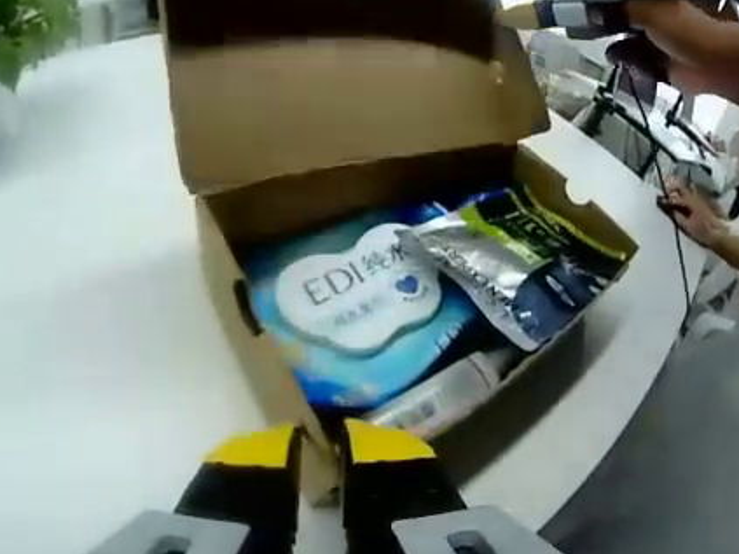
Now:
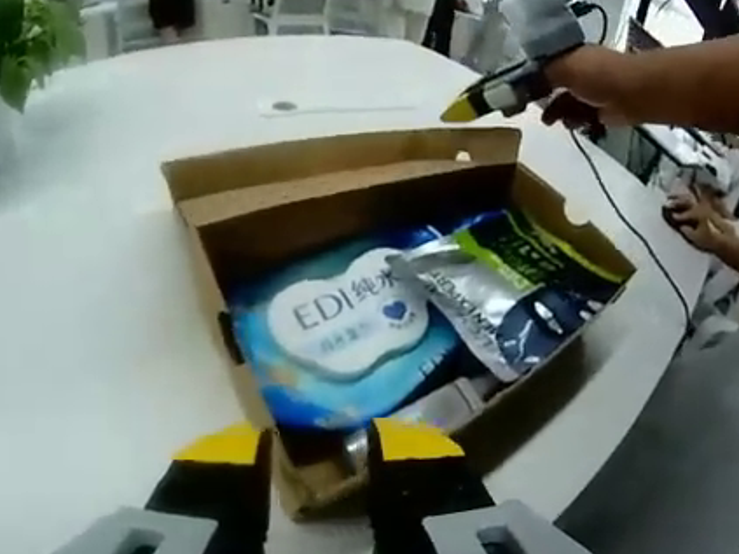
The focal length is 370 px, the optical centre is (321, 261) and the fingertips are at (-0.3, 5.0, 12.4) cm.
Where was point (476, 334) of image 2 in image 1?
[492, 306]
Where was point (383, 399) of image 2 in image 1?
[400, 374]
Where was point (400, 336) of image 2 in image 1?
[414, 310]
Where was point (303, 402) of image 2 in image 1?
[317, 380]
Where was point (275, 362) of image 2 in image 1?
[285, 339]
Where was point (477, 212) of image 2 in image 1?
[482, 190]
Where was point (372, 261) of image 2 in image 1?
[381, 235]
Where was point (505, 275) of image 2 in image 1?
[515, 250]
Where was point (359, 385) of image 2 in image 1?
[374, 360]
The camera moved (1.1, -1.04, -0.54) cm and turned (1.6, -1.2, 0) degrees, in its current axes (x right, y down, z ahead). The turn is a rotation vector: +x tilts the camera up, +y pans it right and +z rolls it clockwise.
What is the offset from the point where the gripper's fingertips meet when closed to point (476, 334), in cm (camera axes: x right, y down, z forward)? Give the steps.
In image 1: (492, 306)
Lens distortion: too large to triangulate
Estimated depth ~ 19.0 cm
Right of the camera ~ 8.6 cm
Down from the camera ~ 4.1 cm
From the fingertips = (right, down, depth) - fingertips = (8.6, 4.1, 19.0) - (-0.3, 5.0, 12.4) = (8.9, -0.9, 6.6) cm
Between the fingers? no
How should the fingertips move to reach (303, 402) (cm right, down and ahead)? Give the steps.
In image 1: (317, 380)
Lens distortion: small
Without the rotation = (317, 380) rotated by (-1.6, 1.2, 0) degrees = (325, 392)
Parallax in x = 325 - 303 = 22 px
Pixels from centre = 325 - 321 = 4 px
Depth = (focal length * move right - pixels from centre * move ahead) / parallax = (370 * 1.1 - 4 * (-0.54)) / 22 = (407 - (-2.16)) / 22 = 409.16 / 22 = 18.6 cm
Right of the camera ~ -1.0 cm
Down from the camera ~ 7.5 cm
From the fingertips = (right, down, depth) - fingertips = (-1.0, 7.5, 18.6) - (-0.3, 5.0, 12.4) = (-0.7, 2.5, 6.2) cm
Between the fingers? no
